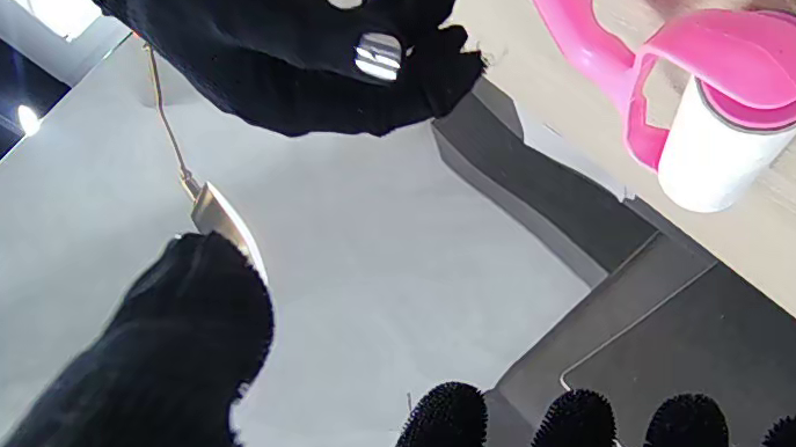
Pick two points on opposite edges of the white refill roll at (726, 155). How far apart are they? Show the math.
Physical span ≈ 3.8 cm
Edge pixels: (669, 135), (762, 169)
Apparent span = √((762 − 669)² + (169 − 135)²) = 99 px
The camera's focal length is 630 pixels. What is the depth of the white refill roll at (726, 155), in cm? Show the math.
Distance = focal length × physical span / apparent span = 630 × 3.8 / 99 = 24.2 cm
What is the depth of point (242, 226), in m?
0.846
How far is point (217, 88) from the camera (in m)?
0.263
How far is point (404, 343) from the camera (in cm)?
63.4
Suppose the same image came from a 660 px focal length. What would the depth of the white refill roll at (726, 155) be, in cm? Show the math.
Distance = focal length × physical span / apparent span = 660 × 3.8 / 99 = 25.3 cm
